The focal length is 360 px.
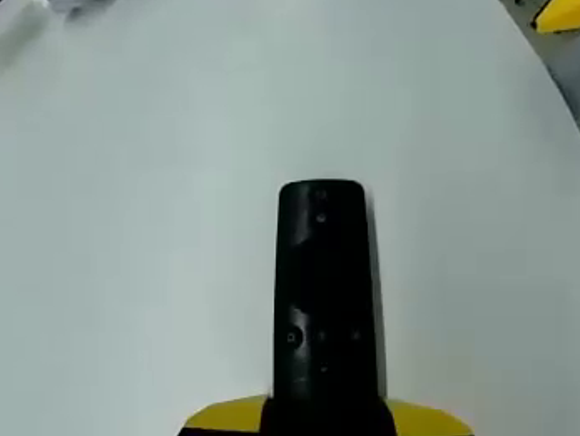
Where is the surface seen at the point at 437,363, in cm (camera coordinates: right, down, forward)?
(5.8, 5.9, 12.5)

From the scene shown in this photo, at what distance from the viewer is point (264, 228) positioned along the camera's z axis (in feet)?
0.535

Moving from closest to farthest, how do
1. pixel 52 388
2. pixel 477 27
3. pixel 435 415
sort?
pixel 435 415 → pixel 52 388 → pixel 477 27

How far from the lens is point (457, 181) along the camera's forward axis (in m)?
0.163

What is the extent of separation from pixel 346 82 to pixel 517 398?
0.194 metres

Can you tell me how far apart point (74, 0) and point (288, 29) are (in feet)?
1.002

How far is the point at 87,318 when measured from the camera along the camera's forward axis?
152 millimetres

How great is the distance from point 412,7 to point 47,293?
331 mm

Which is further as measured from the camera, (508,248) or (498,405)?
(508,248)

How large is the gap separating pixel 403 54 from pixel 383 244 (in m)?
0.143

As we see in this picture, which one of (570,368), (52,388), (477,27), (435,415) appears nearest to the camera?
(435,415)

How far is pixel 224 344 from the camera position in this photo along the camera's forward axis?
0.459 ft

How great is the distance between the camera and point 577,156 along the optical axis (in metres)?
0.162

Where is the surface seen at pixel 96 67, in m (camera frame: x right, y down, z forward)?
(-0.173, -0.130, 0.256)

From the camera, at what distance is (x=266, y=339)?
139mm

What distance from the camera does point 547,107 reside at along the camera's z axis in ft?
0.597

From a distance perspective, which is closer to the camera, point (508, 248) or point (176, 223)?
point (508, 248)

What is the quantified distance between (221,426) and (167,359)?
0.062 metres

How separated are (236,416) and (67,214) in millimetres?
161

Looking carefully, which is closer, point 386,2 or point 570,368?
point 570,368

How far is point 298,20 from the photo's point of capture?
24.6 centimetres

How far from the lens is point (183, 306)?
0.150m

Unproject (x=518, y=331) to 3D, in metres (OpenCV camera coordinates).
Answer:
(0.098, 0.050, 0.124)
